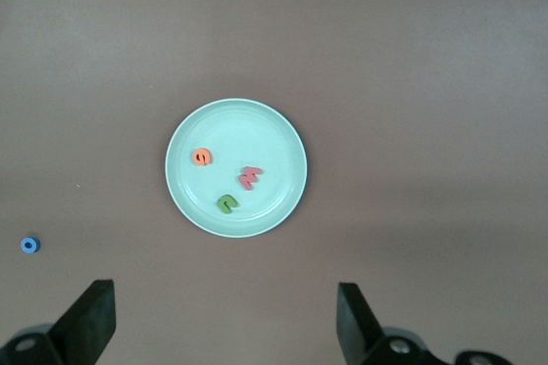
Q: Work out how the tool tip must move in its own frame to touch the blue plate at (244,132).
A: right: 1 mm, then up: 45 mm, then forward: 386 mm
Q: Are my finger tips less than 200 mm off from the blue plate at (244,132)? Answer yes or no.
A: no
